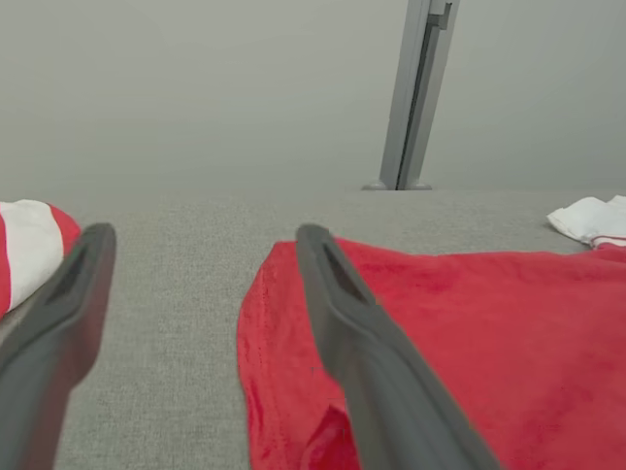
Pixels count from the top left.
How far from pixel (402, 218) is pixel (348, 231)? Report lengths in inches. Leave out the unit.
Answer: 2.1
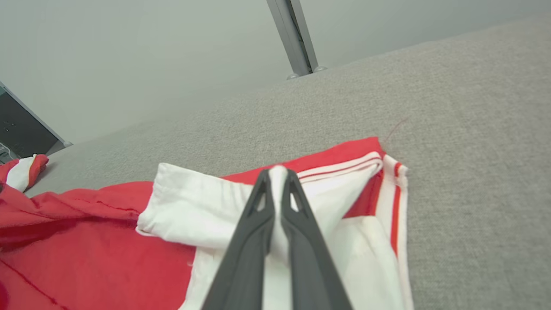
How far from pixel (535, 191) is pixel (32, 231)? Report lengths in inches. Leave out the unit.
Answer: 16.0
